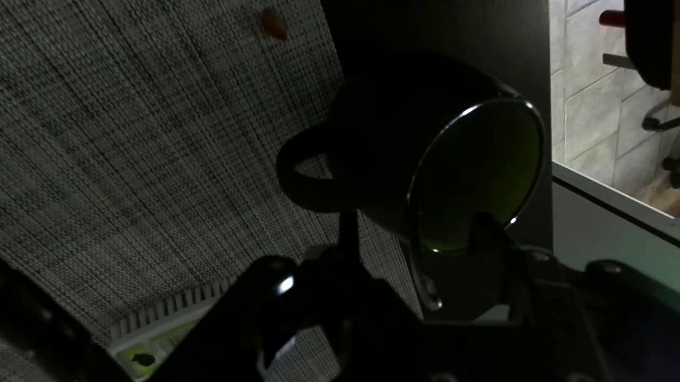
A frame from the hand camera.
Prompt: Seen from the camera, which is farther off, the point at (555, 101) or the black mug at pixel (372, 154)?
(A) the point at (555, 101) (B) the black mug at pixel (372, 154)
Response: (A) the point at (555, 101)

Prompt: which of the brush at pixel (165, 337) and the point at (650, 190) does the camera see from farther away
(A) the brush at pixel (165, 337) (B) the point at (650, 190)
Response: (B) the point at (650, 190)

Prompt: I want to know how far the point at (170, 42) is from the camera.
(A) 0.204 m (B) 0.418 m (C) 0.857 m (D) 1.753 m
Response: (A) 0.204 m

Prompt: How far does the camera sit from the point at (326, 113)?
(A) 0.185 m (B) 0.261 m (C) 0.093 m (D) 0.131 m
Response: (B) 0.261 m

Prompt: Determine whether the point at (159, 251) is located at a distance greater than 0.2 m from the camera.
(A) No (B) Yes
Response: (B) Yes

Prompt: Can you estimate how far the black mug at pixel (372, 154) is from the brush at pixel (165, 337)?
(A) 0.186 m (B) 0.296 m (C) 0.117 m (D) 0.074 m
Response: (A) 0.186 m

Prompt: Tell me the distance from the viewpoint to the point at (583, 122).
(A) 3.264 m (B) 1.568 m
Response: (B) 1.568 m

